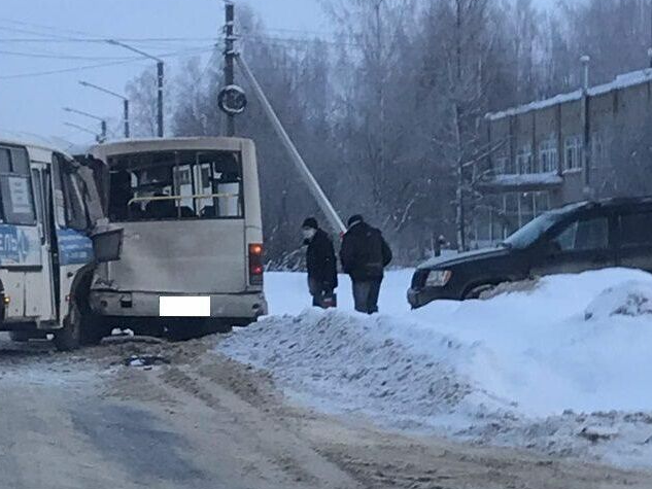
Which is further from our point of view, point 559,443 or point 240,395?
point 240,395

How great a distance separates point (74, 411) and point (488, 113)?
50.6m

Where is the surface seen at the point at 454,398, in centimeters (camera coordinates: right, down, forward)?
(101, 121, 1213)

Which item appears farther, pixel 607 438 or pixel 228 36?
pixel 228 36

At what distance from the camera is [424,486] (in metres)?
9.15

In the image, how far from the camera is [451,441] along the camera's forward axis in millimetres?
11019

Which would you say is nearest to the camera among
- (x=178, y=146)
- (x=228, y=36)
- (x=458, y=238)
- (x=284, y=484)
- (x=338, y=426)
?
(x=284, y=484)

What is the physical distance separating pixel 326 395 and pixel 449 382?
1567 millimetres

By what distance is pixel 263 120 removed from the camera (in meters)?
63.3

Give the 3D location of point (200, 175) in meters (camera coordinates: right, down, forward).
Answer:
(-1.67, -0.92, 20.56)

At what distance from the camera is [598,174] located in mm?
58068

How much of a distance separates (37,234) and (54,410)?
22.2 feet

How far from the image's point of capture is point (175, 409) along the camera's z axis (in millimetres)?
12848

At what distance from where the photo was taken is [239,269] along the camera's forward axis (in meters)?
20.3

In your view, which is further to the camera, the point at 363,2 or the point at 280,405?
the point at 363,2

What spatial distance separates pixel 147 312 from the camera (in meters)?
20.3

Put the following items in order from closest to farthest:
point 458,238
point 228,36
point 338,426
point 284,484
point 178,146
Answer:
point 284,484 → point 338,426 → point 178,146 → point 228,36 → point 458,238

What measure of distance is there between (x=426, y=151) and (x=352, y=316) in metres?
45.2

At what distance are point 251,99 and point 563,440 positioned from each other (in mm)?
52071

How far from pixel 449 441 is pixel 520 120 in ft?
203

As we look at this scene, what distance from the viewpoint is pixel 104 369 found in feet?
54.4

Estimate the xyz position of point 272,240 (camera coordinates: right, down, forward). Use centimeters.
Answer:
(-178, -14, 5136)

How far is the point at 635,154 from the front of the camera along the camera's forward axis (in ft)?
168
